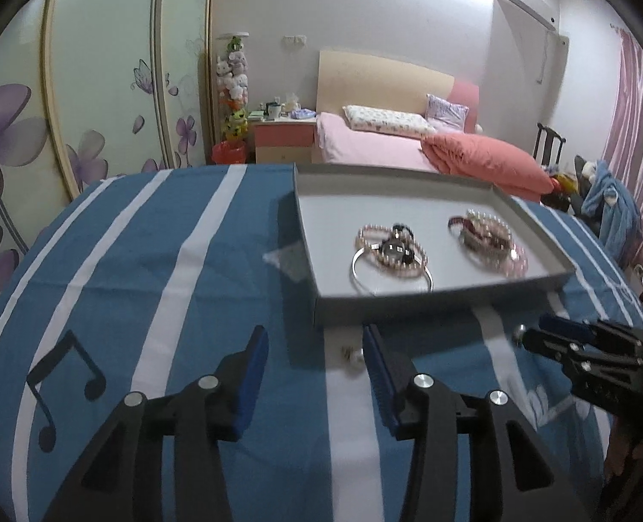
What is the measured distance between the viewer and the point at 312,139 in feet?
5.81

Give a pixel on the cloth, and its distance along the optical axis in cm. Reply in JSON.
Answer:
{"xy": [168, 268], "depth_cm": 20.7}

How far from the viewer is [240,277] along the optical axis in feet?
0.68

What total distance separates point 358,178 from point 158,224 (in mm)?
248

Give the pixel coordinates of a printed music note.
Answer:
(52, 358)

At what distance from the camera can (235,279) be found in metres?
0.20

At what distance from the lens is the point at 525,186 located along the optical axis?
105.0 cm

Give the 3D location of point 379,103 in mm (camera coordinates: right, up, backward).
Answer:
(483, 1292, -1840)

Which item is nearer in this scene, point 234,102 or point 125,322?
point 125,322

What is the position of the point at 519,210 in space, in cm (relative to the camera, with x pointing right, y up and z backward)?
(29.8, 7.7, -30.6)

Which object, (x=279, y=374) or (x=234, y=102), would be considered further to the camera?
(x=234, y=102)

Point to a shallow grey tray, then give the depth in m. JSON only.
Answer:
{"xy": [445, 300], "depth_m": 0.175}

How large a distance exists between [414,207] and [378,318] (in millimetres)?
191

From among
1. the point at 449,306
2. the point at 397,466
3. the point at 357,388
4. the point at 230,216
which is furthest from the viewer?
the point at 230,216

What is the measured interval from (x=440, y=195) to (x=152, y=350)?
15.04 inches

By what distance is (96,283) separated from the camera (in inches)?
7.15

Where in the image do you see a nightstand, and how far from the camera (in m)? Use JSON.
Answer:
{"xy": [285, 137], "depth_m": 1.760}

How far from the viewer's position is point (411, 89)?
174.8 centimetres

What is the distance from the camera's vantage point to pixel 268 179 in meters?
0.34

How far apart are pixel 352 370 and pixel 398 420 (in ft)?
0.32

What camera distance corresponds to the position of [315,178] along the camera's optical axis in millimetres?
311
